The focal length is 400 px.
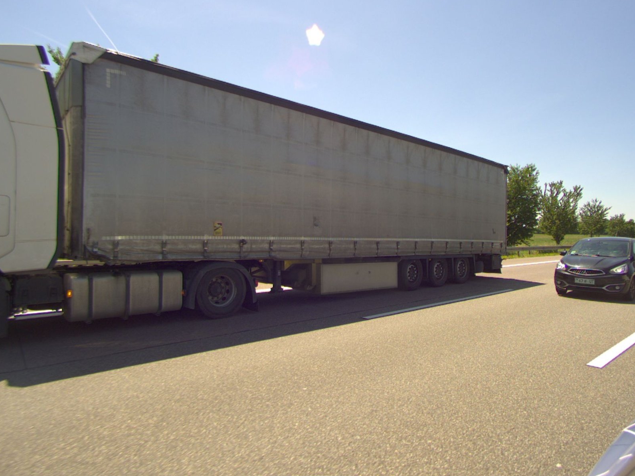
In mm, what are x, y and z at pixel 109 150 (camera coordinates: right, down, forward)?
(-3056, -1237, 5825)

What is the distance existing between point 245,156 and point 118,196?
231 cm

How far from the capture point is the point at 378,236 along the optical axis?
9.70 metres

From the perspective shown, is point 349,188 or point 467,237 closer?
point 349,188

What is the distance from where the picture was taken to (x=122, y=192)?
19.6ft

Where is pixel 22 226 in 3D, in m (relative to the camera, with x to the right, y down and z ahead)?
(-3.89, -0.14, 5.25)

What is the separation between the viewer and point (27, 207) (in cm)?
526

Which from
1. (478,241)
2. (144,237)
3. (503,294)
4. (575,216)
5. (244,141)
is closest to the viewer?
(144,237)

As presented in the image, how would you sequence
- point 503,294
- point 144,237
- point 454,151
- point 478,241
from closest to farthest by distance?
1. point 144,237
2. point 503,294
3. point 454,151
4. point 478,241

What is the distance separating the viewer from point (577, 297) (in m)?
9.43

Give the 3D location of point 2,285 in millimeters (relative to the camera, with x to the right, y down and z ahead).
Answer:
(-4069, 590, 5144)

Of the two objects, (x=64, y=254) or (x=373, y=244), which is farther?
(x=373, y=244)

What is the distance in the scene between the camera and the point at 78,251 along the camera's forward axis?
5626 mm

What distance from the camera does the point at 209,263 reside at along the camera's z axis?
7.69 m

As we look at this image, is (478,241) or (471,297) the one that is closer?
(471,297)

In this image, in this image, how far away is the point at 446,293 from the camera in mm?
9960

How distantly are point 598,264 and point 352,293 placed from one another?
5.90 m

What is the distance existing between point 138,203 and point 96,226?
67 cm

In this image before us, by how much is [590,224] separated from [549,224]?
1531cm

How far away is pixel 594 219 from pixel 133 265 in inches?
2728

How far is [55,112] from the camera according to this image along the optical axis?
548 centimetres

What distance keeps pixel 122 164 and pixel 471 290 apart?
8.73 meters

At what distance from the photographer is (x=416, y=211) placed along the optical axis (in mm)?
10772
